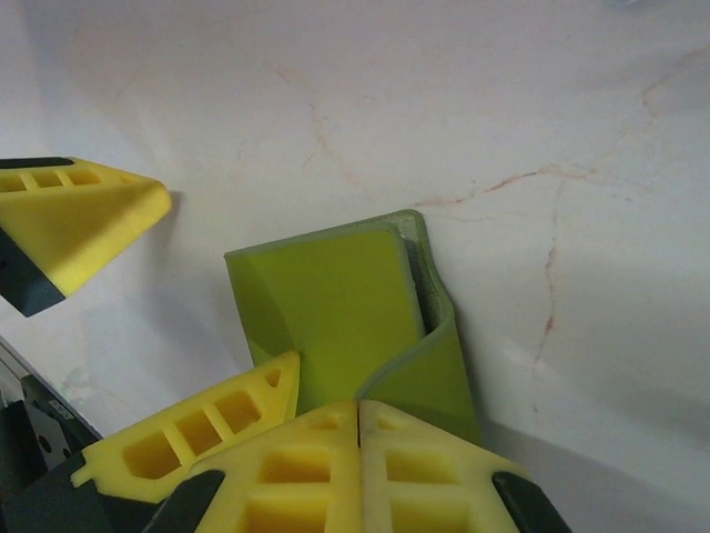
Please tell me the depth of pixel 515,404 as seen from the camera. (in cm) Leave out the unit.
Answer: 11.2
Give me the range from the camera to pixel 498,179. (in cm) Leave out the unit.
Answer: 10.1
State how much farther from the camera pixel 128,132 is than pixel 227,40. (in cm) Leave out the unit.
Answer: 5.8
Given pixel 407,19 and pixel 297,512, return the one closer to the camera.
Answer: pixel 297,512
I need the actual distance from pixel 297,512 to pixel 407,19, not the on-screen one. (in cm) Leave out the unit.
Answer: 10.7
What distance separates pixel 483,323 from the camera? (in cm) Leave out the unit.
Answer: 11.2
